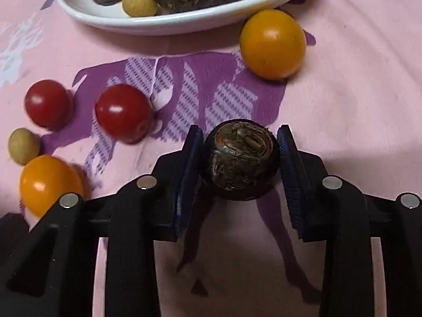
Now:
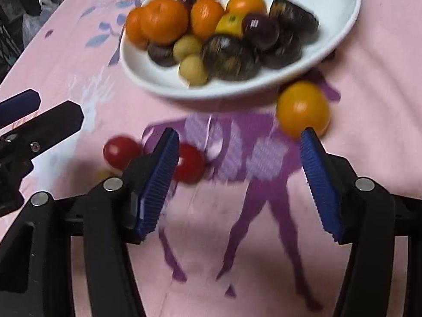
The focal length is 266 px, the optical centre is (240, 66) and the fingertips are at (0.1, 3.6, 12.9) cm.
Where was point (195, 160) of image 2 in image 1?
[137, 110]
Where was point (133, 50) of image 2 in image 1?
out of view
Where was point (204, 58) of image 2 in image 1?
out of view
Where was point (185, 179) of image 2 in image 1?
[125, 135]
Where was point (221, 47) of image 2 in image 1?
out of view
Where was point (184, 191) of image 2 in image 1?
[124, 150]
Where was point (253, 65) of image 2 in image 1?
out of view
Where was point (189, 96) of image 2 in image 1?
[136, 25]
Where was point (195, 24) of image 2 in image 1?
out of view
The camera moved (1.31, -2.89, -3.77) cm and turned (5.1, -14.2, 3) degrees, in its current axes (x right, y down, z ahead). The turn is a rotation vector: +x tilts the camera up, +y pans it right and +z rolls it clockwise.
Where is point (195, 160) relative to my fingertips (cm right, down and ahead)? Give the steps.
Same point in image 1: (137, 110)
Lens distortion: too large to triangulate
Depth by eye ≈ 16.6 cm
Right of the camera ≈ -3.0 cm
Down from the camera ≈ 6.3 cm
From the fingertips = (right, down, depth) - fingertips = (-3.0, 6.3, 16.6) - (0.1, 3.6, 12.9) = (-3.1, 2.7, 3.7) cm
Would closing now pinch that exact spot? no
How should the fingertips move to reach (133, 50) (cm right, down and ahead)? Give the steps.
Same point in image 1: out of view, so can't triangulate
Depth by eye ≈ 26.8 cm
Right of the camera ≈ -11.4 cm
Down from the camera ≈ -1.7 cm
From the fingertips = (right, down, depth) - fingertips = (-11.4, -1.7, 26.8) - (0.1, 3.6, 12.9) = (-11.5, -5.3, 13.9) cm
Would closing now pinch that exact spot? no
